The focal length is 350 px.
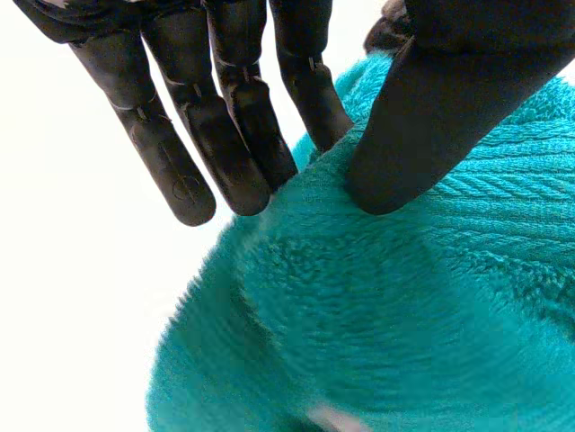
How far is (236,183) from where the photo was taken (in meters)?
0.127

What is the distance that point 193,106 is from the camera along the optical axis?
126 mm

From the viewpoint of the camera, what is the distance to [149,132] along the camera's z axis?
0.396ft

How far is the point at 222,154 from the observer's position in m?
0.127

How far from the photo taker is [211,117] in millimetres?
127
